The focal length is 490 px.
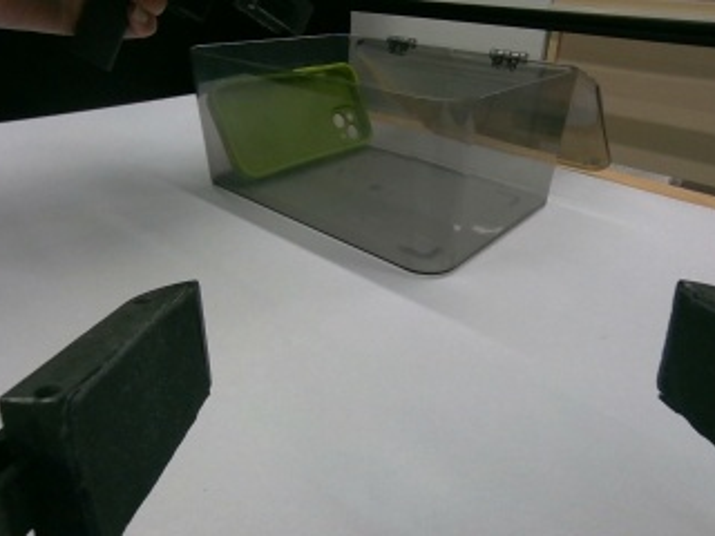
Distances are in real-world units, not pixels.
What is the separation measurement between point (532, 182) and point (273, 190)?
0.575ft

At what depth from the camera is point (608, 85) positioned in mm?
1303

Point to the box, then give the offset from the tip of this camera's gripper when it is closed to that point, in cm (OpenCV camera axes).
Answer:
(421,168), offset (1.6, -5.6, 13.2)

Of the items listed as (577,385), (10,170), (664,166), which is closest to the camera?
(577,385)

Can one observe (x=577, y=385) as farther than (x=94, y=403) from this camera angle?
Yes

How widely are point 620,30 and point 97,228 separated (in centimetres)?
107.3

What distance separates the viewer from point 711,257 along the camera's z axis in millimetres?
294

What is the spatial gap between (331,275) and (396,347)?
7.0cm

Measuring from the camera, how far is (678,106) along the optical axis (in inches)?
47.70

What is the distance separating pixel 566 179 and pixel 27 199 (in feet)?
1.38

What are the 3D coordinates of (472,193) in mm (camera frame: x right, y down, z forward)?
(63, -41, 261)

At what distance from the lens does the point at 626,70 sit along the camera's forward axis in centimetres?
125.9

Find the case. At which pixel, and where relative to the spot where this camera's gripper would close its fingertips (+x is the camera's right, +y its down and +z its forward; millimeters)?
(287,119), offset (-58, -96, 184)

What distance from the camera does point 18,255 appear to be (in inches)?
11.61

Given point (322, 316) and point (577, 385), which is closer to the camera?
point (577, 385)

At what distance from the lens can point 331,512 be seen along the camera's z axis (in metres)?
0.16

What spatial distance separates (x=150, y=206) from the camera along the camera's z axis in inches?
13.93

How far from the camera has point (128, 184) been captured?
1.283 feet

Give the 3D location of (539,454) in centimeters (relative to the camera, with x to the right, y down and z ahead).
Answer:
(6.7, 6.8, 17.3)
